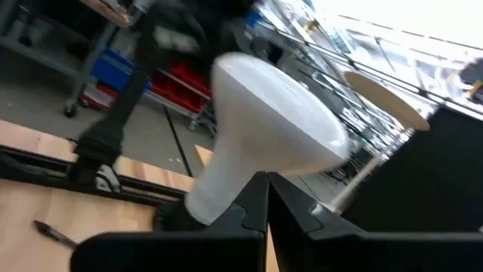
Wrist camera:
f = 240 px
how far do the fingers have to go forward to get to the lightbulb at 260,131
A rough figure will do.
23 mm
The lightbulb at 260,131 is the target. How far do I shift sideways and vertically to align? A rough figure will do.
left: 1 mm, up: 14 mm
